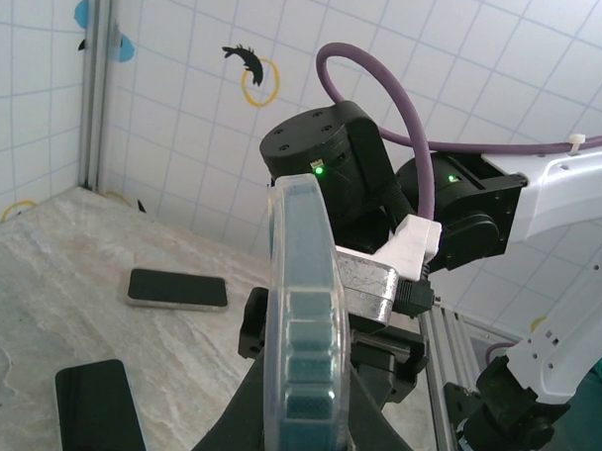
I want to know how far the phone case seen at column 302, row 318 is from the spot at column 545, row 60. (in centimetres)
70.5 cm

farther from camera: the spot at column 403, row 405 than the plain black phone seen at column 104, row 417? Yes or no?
yes

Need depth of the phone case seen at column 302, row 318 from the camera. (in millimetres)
60 mm

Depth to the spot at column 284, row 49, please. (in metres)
0.647 m

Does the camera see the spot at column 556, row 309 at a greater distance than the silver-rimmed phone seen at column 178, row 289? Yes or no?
no

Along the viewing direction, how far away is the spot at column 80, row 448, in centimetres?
35.7 cm

